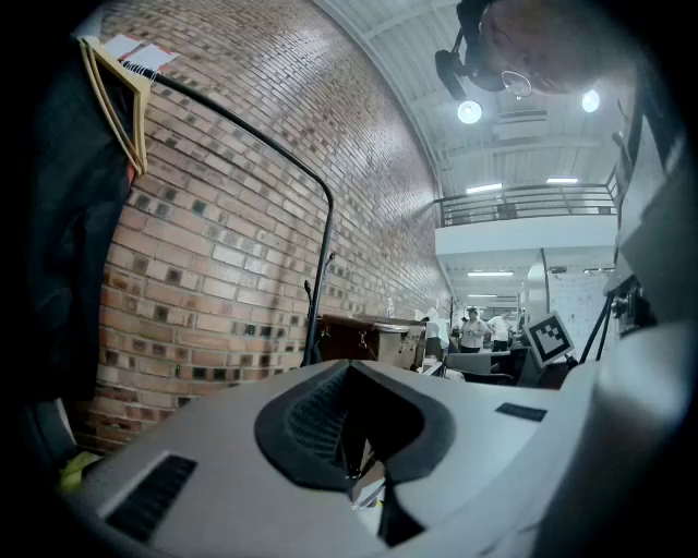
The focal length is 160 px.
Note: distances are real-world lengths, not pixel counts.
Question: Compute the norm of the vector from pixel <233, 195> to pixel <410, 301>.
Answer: 2.1m

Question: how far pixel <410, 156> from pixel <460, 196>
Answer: 2.4m

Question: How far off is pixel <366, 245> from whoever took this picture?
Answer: 1.3m

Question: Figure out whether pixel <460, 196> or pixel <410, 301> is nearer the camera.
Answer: Pixel <410, 301>

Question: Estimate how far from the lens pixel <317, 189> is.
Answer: 0.9m

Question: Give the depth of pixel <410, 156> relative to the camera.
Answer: 2.6m

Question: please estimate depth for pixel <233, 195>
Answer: 0.5m

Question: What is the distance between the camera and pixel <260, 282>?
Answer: 0.6m

